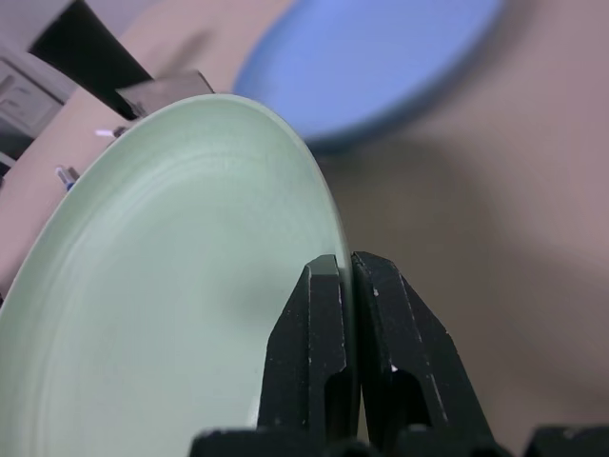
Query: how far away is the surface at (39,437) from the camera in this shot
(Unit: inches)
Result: 6.5
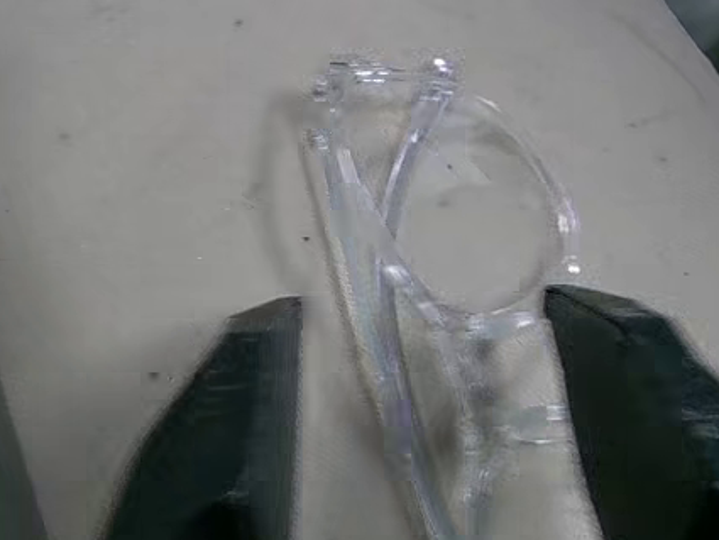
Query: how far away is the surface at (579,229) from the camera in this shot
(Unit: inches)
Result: 5.0
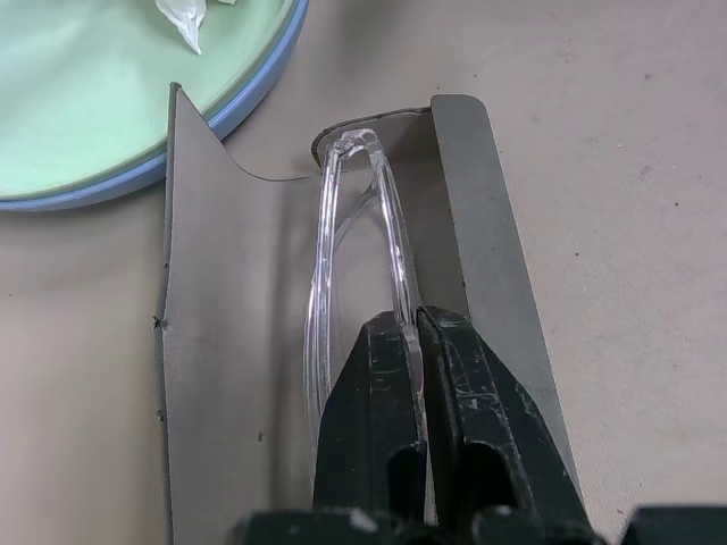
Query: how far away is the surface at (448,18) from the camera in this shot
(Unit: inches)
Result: 6.9
